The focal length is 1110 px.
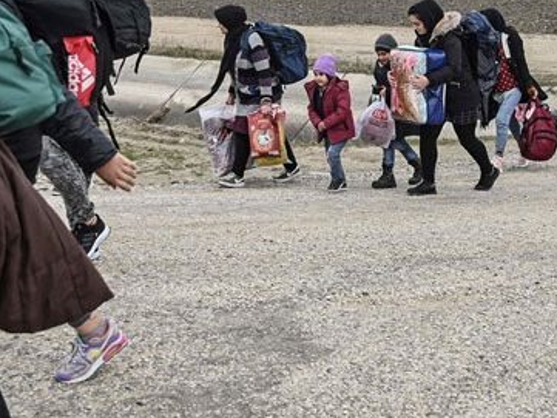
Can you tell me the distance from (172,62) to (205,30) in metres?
10.1

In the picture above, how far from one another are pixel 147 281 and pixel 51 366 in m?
1.48

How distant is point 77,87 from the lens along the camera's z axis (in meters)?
5.57

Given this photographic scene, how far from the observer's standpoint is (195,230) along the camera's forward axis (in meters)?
7.69

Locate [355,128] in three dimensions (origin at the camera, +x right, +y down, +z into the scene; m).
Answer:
(0.77, -0.80, 11.03)

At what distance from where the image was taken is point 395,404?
4.38 metres

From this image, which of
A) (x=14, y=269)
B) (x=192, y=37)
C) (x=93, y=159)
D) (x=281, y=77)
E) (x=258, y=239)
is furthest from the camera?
(x=192, y=37)

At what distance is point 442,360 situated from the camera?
491 centimetres

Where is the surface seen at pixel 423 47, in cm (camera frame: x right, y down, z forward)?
(124, -138, 945)

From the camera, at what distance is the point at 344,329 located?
5321 mm

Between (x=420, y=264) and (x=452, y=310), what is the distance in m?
0.95

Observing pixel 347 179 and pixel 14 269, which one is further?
pixel 347 179

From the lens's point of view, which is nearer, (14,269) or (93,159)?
(14,269)

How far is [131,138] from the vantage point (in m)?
14.4

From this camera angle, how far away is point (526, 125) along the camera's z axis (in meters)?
10.9

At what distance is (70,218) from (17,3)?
2.35 m

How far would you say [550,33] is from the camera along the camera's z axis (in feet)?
93.7

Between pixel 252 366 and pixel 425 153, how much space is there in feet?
16.6

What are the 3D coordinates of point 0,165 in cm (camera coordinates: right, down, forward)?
(-75, -12, 301)

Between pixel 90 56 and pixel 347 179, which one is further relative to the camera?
pixel 347 179

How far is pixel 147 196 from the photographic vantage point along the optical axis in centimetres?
974

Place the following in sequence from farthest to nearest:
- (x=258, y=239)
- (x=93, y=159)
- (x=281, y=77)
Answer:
1. (x=281, y=77)
2. (x=258, y=239)
3. (x=93, y=159)

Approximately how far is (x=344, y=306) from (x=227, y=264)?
1.10m
